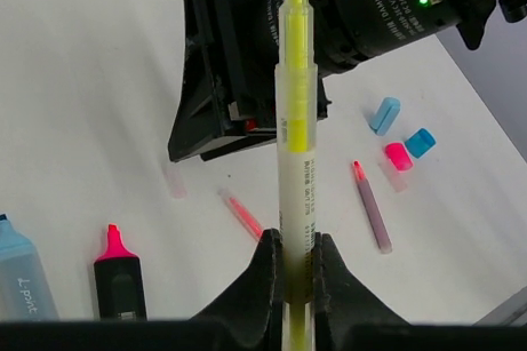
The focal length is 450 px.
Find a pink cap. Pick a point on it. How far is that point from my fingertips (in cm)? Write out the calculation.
Where the fingertips would meet: at (304, 246), depth ≈ 14.9 cm
Pink cap: at (396, 152), depth ≈ 51.7 cm
Ahead = object depth - fingertip depth = 51.7 - 14.9 = 36.8 cm
Right of the fingertips ≈ 10.1 cm
Down from the fingertips ≈ -6.1 cm
Straight-line distance = √(ahead² + right² + down²) = √(36.8² + 10.1² + (-6.1)²) = 38.6 cm
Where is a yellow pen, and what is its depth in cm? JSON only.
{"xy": [297, 72], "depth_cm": 10.5}
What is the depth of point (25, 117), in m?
0.311
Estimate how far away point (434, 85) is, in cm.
70.1
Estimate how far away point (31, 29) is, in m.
0.353
